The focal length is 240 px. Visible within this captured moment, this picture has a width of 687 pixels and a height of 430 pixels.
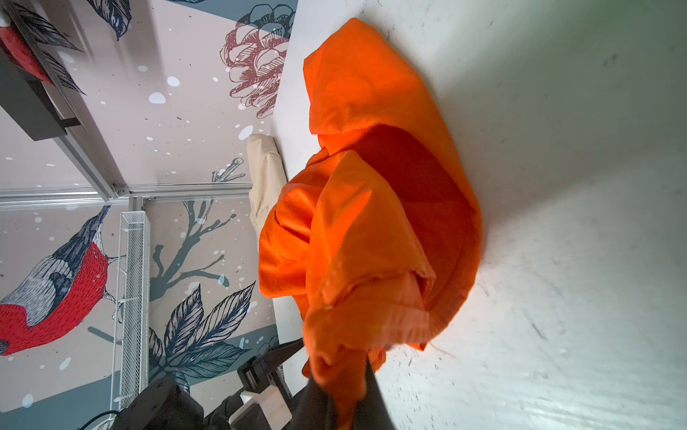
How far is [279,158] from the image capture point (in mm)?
521

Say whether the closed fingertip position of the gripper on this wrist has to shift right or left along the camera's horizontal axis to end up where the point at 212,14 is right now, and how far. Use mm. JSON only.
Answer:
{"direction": "left", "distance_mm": 227}

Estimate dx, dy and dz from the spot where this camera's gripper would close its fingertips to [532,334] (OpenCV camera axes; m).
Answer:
(0.106, 0.013, 0.038)

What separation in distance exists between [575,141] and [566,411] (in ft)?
0.411

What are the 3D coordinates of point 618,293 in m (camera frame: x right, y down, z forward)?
(0.118, 0.033, 0.103)

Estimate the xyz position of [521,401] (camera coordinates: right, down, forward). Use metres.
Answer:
(0.104, 0.103, 0.140)

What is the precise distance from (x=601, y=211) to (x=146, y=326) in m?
0.852

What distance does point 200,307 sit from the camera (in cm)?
72.9

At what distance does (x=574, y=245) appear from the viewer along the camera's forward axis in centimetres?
11.4

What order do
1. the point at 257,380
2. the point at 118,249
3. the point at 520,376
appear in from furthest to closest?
the point at 118,249, the point at 257,380, the point at 520,376

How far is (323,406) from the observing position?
0.062m

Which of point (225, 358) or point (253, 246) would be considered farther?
point (253, 246)

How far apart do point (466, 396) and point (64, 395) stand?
875mm

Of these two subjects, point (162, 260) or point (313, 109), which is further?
point (162, 260)

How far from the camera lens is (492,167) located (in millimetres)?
144

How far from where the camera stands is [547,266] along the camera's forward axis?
0.124 meters

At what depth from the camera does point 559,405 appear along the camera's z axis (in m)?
0.124

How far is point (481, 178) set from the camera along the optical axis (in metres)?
0.151

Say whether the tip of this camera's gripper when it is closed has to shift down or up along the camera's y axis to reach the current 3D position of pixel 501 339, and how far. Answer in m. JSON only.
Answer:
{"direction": "down", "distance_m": 0.023}

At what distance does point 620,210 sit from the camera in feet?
0.330

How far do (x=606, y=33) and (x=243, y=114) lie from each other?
661 millimetres

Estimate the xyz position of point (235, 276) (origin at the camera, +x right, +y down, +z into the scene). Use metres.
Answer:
(-0.354, 0.201, 0.798)

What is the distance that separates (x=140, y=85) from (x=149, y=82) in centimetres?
2.0

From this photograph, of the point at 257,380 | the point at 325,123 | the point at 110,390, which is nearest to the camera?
the point at 325,123

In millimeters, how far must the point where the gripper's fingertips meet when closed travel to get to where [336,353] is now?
23

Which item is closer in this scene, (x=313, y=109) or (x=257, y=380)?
(x=313, y=109)

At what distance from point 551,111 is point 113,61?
2.166 ft
